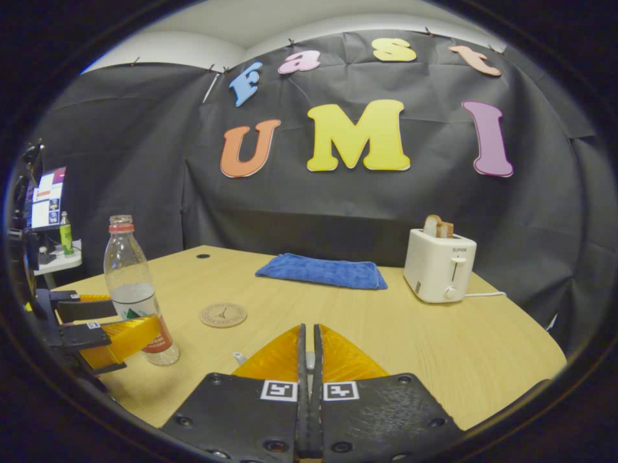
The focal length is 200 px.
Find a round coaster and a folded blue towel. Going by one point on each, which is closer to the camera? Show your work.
Round coaster: at (223, 314), depth ≈ 34.1 cm
Folded blue towel: at (320, 270), depth ≈ 58.3 cm
Depths: 34.1 < 58.3
Closer: round coaster
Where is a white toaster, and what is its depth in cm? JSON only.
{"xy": [440, 265], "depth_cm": 37.1}
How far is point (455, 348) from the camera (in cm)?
22.4
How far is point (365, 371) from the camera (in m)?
0.077
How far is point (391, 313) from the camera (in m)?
0.374
